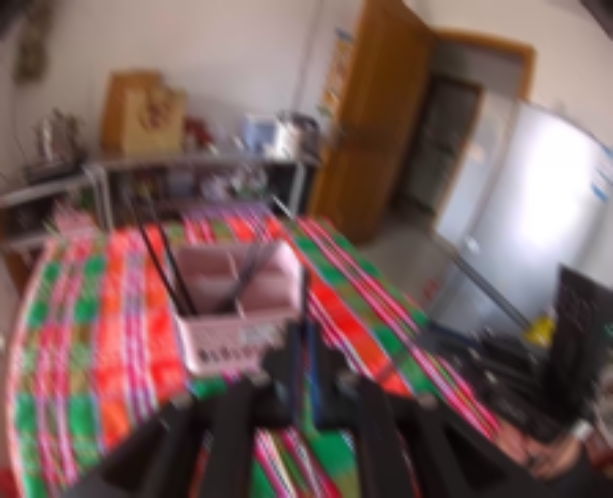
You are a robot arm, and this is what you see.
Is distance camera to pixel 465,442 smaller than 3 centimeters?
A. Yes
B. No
B. No
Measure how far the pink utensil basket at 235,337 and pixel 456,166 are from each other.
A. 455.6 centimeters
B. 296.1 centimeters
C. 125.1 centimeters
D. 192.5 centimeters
B. 296.1 centimeters
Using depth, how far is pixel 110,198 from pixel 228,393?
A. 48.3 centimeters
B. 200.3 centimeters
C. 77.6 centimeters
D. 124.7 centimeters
D. 124.7 centimeters
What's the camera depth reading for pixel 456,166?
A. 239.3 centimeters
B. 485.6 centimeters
A. 239.3 centimeters
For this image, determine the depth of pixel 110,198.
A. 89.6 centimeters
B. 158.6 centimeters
A. 89.6 centimeters
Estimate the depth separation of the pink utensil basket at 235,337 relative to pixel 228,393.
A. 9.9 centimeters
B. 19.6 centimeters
B. 19.6 centimeters
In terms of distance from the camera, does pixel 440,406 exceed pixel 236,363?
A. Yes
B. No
B. No
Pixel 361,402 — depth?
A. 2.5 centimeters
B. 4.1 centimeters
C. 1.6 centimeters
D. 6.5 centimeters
D. 6.5 centimeters
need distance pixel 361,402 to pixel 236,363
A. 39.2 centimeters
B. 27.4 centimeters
B. 27.4 centimeters
